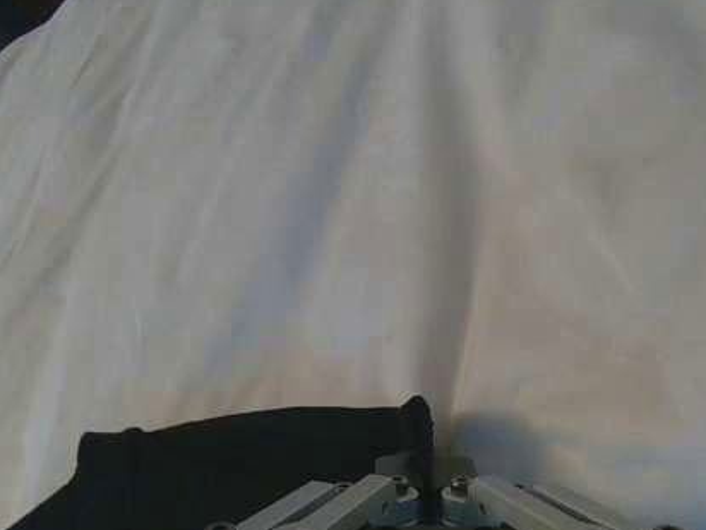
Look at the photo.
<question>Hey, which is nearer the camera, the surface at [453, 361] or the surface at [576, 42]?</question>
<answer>surface at [453, 361]</answer>
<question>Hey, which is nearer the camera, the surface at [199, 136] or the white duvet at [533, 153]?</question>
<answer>white duvet at [533, 153]</answer>
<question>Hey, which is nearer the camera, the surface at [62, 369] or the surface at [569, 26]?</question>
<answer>surface at [569, 26]</answer>
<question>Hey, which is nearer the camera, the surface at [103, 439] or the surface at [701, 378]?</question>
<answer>surface at [701, 378]</answer>
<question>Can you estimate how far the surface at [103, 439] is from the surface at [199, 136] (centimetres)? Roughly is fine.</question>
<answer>23</answer>
